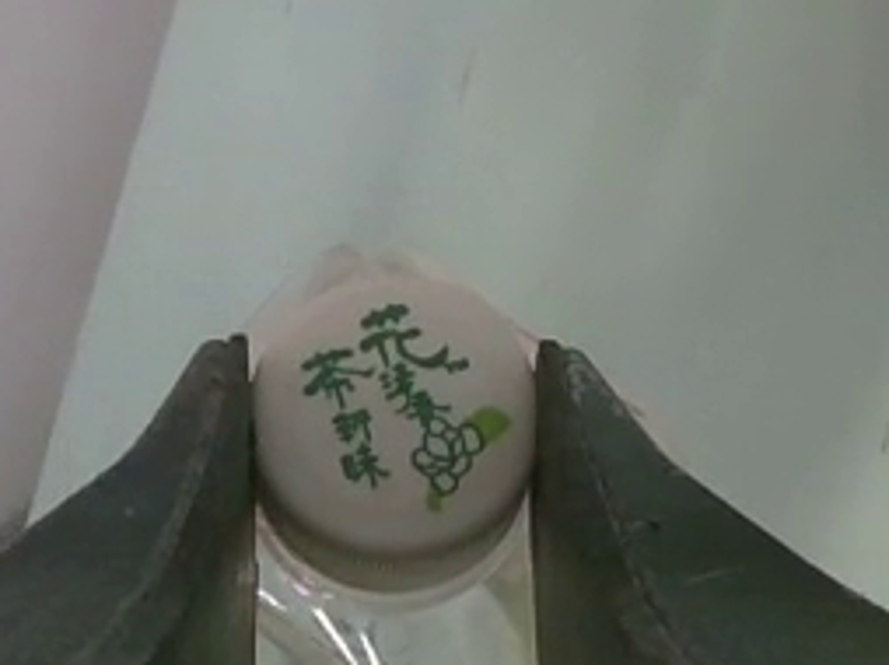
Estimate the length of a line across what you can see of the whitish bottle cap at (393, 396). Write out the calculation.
Physical span ≈ 3.0 cm
Endpoints: (393, 278), (393, 589)
Span in the image = 589 - 278 = 311 px
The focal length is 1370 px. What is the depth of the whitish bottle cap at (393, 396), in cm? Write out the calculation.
Distance from the camera = focal length · physical span / span in the image = 1370 · 3.0 / 311 = 13.2 cm
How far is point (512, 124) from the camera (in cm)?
55.8
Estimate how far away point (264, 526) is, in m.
0.109
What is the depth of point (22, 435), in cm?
83.9
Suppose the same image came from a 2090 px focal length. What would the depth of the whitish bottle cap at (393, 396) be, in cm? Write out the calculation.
Distance from the camera = focal length · physical span / span in the image = 2090 · 3.0 / 311 = 20.2 cm
